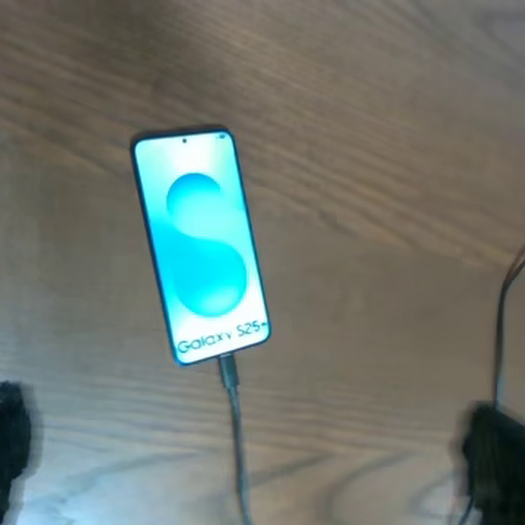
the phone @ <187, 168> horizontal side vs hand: left
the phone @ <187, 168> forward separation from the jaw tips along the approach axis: 0.252 m
